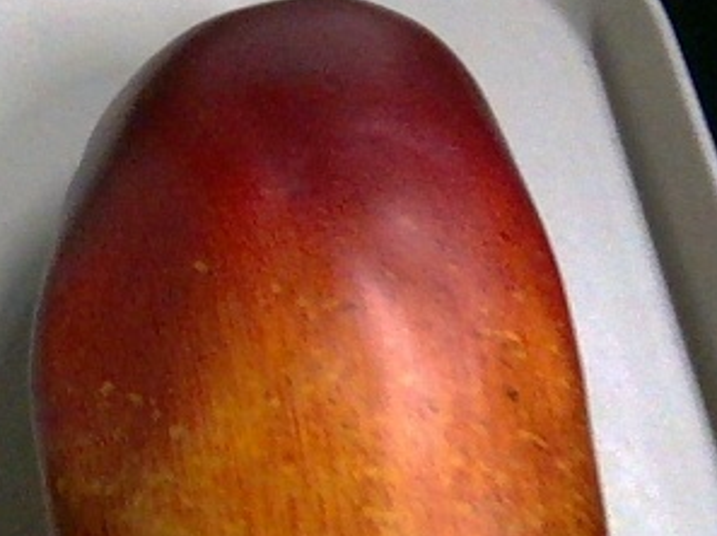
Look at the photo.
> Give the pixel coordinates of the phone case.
I can't see the phone case here.
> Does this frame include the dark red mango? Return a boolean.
True
